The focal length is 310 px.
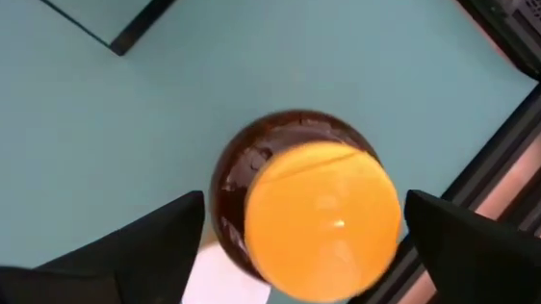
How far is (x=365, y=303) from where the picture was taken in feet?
0.747

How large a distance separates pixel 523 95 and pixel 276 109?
0.193 m

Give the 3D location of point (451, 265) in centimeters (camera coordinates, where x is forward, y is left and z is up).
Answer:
(8.1, -4.8, -3.0)

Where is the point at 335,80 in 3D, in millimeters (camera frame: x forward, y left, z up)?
(223, -47, 52)

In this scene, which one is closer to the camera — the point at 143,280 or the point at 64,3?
the point at 143,280

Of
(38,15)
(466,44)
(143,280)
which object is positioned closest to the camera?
(143,280)

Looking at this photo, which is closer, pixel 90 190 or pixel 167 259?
pixel 167 259

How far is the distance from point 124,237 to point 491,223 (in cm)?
8.8

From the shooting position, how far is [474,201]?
228 millimetres

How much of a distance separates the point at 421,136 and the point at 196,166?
0.166m

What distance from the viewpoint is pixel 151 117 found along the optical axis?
211 millimetres

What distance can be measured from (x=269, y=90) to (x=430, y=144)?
0.420 feet

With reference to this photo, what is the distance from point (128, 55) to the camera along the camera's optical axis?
208 mm

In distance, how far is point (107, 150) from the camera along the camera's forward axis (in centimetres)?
20.9

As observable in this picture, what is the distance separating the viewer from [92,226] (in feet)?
0.690

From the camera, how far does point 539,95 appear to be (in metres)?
0.230

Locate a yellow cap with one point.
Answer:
(322, 218)

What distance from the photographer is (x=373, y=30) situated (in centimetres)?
22.5
